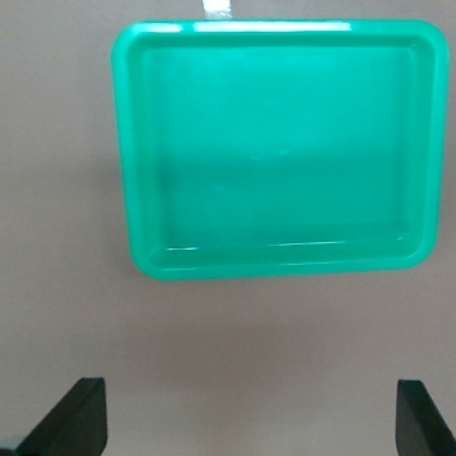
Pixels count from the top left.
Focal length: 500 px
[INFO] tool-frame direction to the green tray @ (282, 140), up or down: up
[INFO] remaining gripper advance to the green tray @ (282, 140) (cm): 36.8
